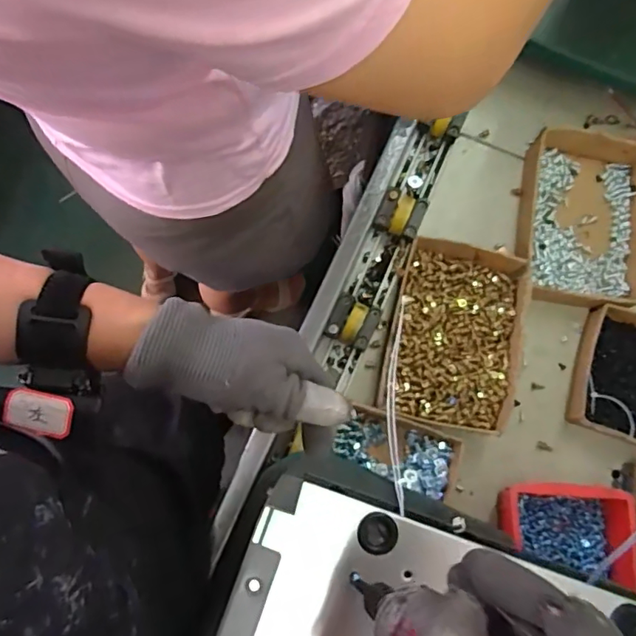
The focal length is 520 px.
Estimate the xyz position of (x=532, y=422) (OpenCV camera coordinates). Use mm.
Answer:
(264, 129, 637)

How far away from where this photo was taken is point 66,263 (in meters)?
0.305

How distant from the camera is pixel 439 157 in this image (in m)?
0.680

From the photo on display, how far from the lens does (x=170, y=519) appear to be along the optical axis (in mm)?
369

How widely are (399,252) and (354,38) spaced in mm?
415

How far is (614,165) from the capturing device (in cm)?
69.7

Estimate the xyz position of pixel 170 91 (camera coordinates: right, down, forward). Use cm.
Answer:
(-9.6, -14.8, 34.7)

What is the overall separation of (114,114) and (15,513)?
0.847 feet

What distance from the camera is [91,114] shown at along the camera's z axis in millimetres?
343

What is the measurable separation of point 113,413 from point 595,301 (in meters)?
0.552

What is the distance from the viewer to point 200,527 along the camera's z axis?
15.64 inches

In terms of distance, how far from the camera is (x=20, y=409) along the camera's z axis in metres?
0.299

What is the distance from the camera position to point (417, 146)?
69.0cm

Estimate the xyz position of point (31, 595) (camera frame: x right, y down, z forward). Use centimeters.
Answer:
(-10.8, 10.5, 19.7)

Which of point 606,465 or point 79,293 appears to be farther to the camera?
point 606,465

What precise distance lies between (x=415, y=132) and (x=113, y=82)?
1.488 ft

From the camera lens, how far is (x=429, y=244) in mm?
647

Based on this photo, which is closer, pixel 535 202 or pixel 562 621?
pixel 562 621

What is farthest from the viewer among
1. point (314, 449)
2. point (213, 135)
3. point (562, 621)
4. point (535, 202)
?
point (535, 202)

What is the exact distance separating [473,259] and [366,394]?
213mm

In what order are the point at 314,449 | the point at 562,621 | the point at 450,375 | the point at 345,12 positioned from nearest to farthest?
the point at 562,621
the point at 345,12
the point at 314,449
the point at 450,375

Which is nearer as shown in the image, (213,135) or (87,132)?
(87,132)

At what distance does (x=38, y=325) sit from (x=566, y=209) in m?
0.645
